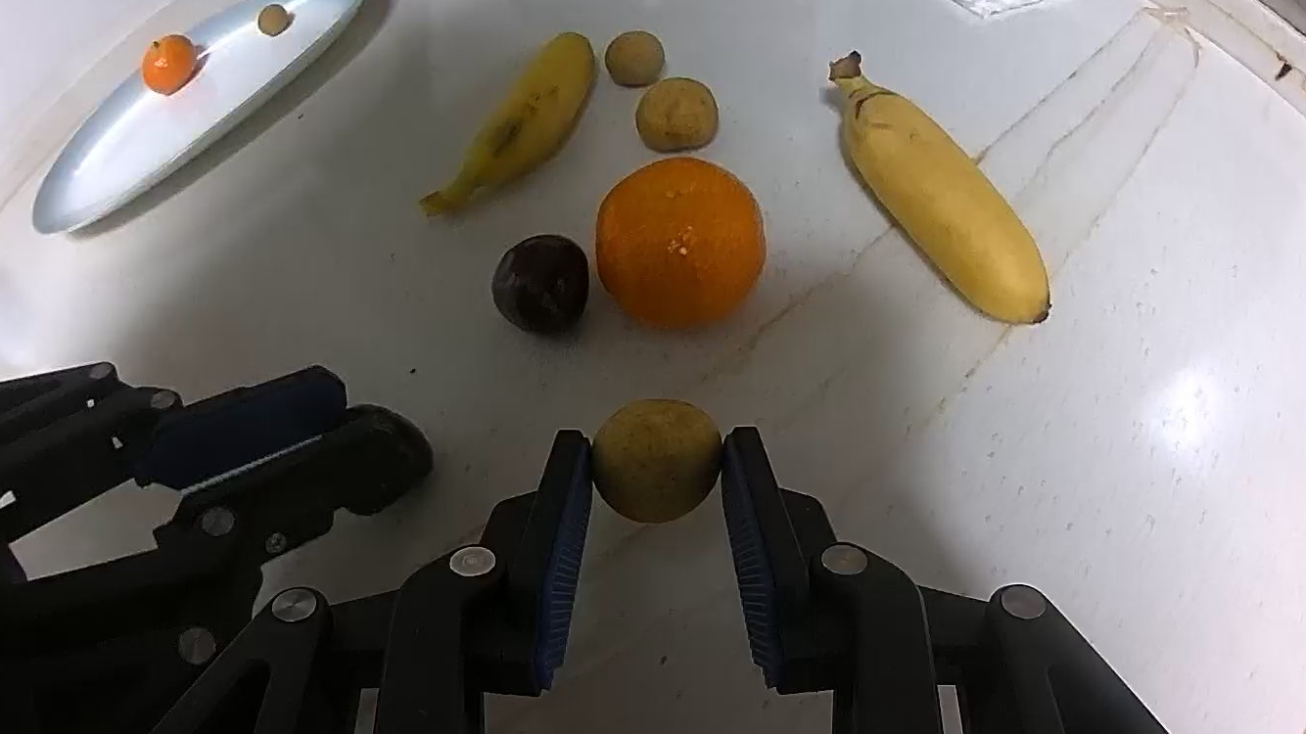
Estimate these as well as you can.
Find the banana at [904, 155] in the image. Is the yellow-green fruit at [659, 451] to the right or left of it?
Left
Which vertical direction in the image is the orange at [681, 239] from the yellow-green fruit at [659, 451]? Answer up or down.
Up
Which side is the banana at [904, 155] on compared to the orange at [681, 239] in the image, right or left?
Right
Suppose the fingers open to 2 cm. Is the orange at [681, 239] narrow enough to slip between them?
No
